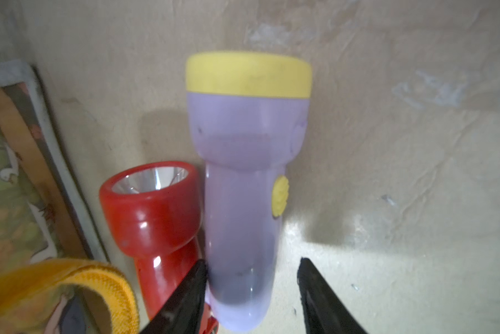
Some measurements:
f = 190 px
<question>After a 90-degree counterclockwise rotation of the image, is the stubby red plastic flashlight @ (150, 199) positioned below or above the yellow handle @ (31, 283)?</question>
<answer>above</answer>
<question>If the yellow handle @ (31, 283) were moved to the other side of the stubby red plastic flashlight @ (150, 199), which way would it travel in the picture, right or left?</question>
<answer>right</answer>
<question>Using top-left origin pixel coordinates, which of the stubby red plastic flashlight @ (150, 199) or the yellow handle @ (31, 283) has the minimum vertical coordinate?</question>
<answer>the stubby red plastic flashlight</answer>
